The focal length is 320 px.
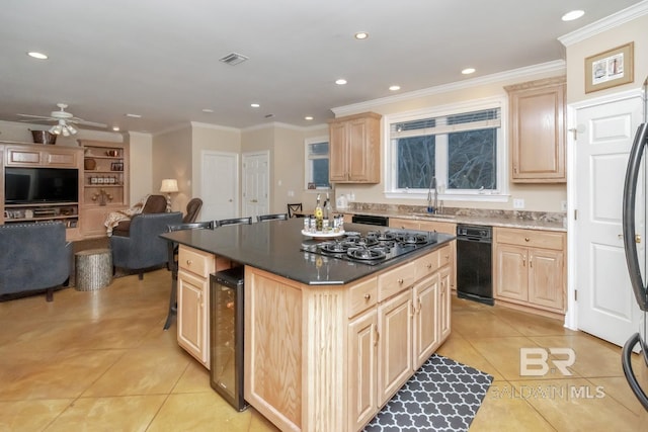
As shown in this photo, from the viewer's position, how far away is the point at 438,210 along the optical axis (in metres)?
4.51

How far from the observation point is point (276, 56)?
3.35 meters

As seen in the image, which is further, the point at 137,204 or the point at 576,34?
the point at 137,204

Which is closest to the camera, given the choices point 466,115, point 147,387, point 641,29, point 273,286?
point 273,286

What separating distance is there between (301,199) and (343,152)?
2.30m

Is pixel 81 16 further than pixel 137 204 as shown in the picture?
No

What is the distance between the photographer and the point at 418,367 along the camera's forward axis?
215 centimetres

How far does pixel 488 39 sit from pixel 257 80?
2.61m

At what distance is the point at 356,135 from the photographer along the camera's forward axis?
196 inches

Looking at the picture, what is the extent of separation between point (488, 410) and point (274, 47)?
11.0 feet

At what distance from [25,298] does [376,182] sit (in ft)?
15.3

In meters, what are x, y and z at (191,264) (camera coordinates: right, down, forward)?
(-0.90, 0.33, 2.21)

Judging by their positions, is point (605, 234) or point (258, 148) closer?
point (605, 234)

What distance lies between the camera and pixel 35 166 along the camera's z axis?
6707mm

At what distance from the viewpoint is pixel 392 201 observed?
4.99 m

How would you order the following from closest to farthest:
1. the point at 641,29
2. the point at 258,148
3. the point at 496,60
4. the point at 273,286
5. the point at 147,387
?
1. the point at 273,286
2. the point at 147,387
3. the point at 641,29
4. the point at 496,60
5. the point at 258,148

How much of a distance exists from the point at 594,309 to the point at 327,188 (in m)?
4.69

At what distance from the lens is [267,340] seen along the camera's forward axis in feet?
5.49

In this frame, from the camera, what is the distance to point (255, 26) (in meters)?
2.75

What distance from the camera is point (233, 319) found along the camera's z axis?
185cm

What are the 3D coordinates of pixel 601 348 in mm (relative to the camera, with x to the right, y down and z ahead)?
(2236, 1067, 2607)

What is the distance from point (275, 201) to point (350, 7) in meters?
4.67

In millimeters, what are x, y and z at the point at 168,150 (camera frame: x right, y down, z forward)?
(-3650, -1546, 7613)
